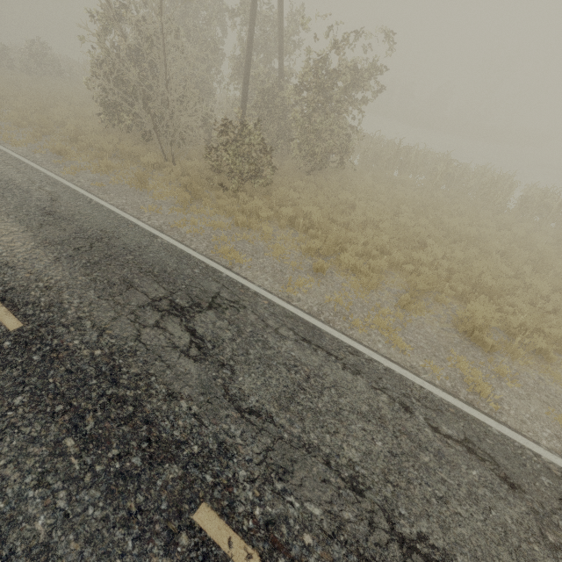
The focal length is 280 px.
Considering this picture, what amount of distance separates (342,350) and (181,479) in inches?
130

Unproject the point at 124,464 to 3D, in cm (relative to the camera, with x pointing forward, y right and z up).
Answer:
(339, -189, -221)

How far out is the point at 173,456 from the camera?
353 centimetres

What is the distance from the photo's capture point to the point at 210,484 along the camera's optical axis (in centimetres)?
336

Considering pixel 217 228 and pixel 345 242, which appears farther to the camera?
pixel 345 242

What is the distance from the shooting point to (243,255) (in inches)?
300

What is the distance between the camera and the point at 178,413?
13.0 feet

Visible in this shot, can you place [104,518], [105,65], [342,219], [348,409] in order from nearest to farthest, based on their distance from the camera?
1. [104,518]
2. [348,409]
3. [342,219]
4. [105,65]

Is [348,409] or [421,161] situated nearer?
[348,409]

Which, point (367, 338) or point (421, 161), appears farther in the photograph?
point (421, 161)

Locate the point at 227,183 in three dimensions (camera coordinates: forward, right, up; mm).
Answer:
(11305, -2137, 3939)

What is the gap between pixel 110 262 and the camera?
6.27 meters

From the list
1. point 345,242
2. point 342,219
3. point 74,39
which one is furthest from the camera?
point 74,39

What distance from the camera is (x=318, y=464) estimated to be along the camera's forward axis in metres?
3.71

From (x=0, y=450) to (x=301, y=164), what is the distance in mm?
13081

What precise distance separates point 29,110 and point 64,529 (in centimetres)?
2024

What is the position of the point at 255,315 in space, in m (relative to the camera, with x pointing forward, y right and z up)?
(5.74, -0.53, -0.71)

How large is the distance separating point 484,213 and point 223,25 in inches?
702

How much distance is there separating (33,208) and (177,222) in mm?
3656

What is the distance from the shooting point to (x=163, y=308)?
5.45 metres

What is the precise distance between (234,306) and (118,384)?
2444 mm

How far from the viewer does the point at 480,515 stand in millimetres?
3568

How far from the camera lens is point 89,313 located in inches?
199
